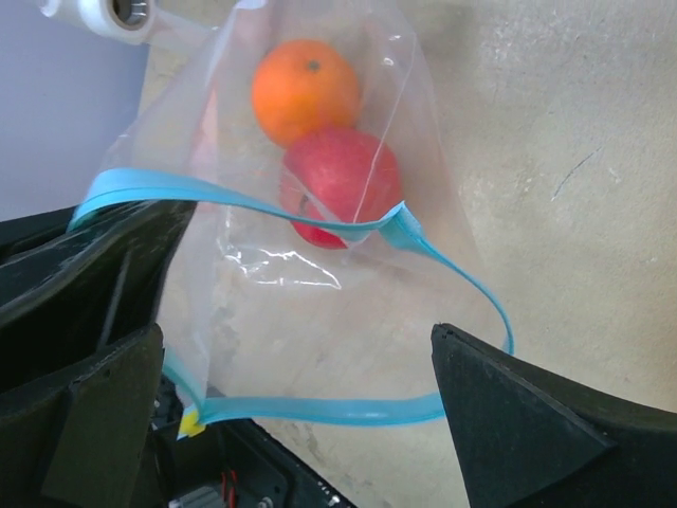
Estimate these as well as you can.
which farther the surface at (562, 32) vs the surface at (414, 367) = surface at (414, 367)
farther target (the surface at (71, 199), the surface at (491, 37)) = surface at (71, 199)
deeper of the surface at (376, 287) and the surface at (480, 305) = surface at (376, 287)
